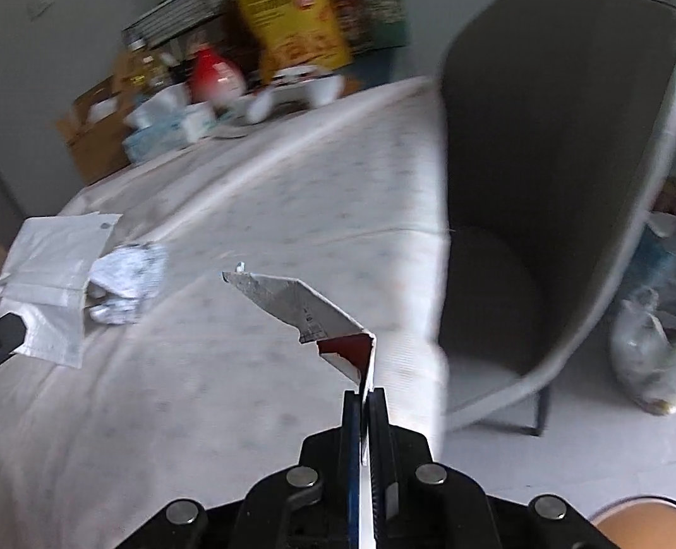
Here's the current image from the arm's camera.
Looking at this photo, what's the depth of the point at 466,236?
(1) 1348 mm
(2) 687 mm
(2)
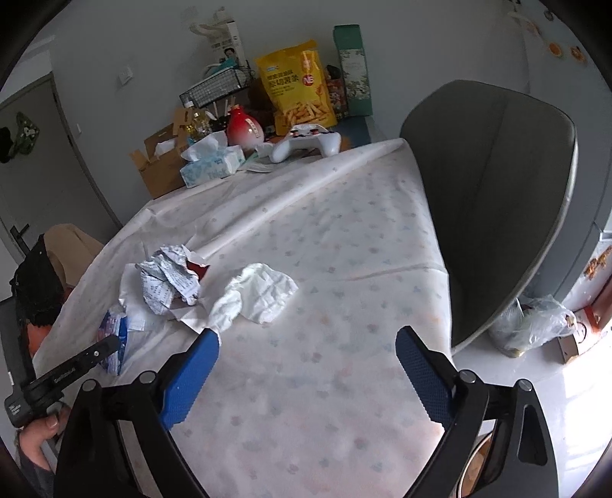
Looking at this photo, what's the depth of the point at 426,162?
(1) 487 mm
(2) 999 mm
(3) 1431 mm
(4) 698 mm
(1)
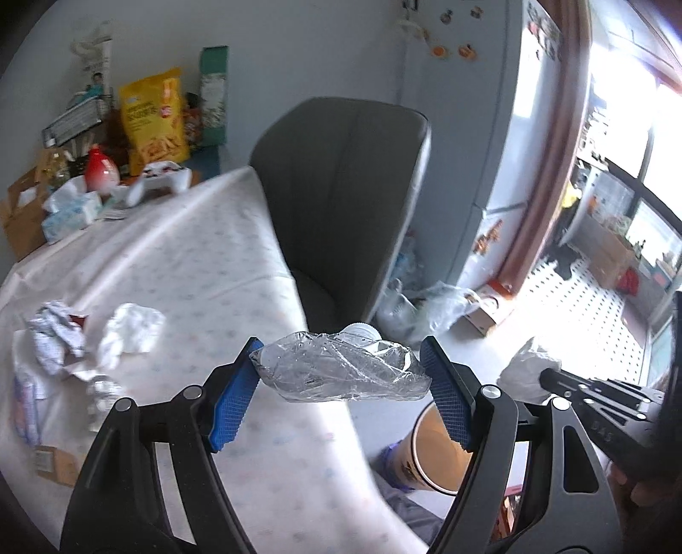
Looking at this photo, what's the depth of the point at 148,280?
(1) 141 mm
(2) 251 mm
(2)
